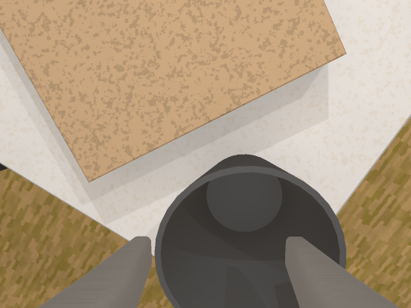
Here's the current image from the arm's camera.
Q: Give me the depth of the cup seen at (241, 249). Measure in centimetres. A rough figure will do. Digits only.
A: 24
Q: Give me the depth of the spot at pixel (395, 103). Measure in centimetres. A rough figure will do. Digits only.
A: 24
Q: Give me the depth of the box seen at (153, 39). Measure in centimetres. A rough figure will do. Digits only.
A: 21
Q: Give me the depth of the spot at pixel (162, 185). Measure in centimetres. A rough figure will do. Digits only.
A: 27
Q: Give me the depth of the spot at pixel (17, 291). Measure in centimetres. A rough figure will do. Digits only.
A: 103
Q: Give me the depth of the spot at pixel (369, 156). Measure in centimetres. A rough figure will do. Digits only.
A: 25
